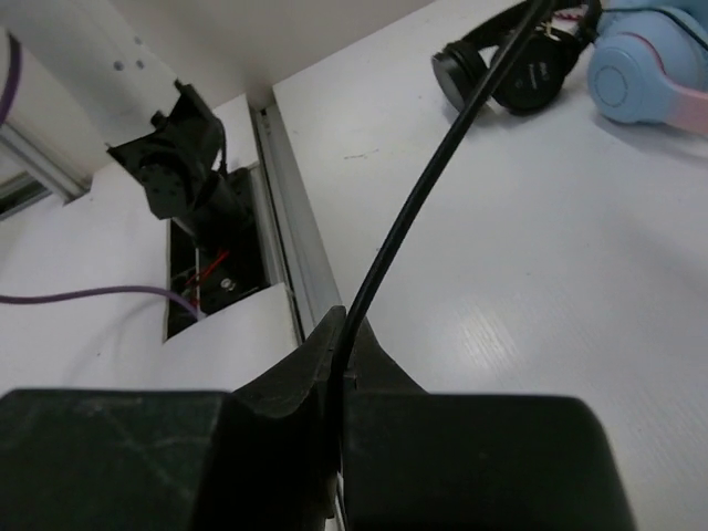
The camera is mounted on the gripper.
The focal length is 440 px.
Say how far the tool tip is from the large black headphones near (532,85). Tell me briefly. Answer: My estimate: 34.2 cm.
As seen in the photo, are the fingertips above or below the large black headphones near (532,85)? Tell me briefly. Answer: In the photo, the fingertips are below the large black headphones near (532,85).
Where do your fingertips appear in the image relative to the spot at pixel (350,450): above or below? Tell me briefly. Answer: The fingertips appear above the spot at pixel (350,450) in the image.
